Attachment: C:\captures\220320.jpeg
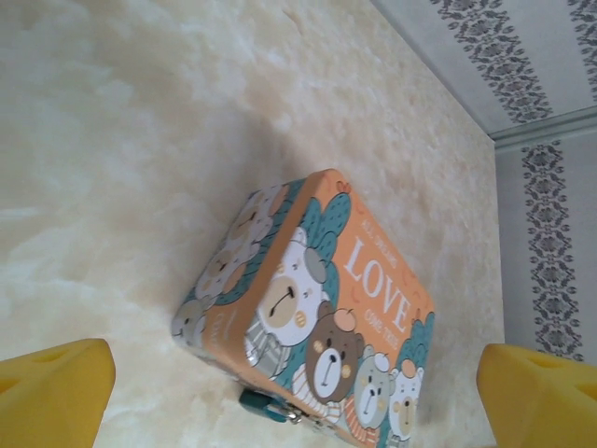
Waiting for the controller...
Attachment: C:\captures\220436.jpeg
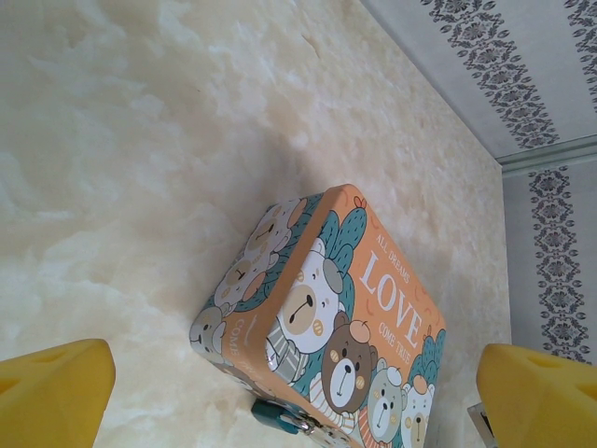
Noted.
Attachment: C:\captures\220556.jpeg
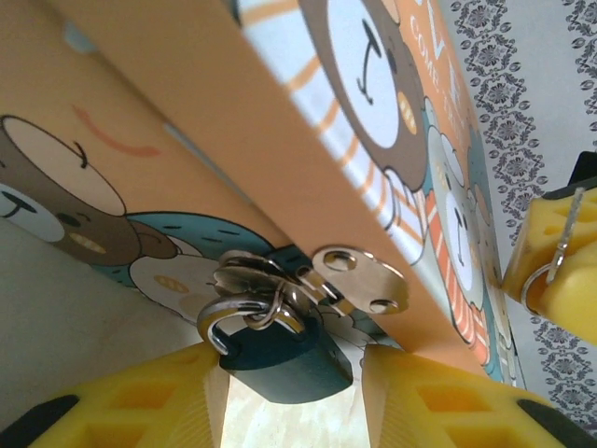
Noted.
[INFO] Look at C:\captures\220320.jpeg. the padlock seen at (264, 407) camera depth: 0.232 m
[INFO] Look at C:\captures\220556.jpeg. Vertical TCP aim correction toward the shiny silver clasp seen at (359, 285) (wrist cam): up
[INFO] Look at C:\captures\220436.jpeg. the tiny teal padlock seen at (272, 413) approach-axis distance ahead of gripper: 0.090 m
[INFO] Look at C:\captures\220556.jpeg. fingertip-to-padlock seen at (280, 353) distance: 0.018 m
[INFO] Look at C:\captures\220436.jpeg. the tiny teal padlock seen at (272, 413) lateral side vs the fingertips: left
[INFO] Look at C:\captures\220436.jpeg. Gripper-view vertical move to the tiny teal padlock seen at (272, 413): down
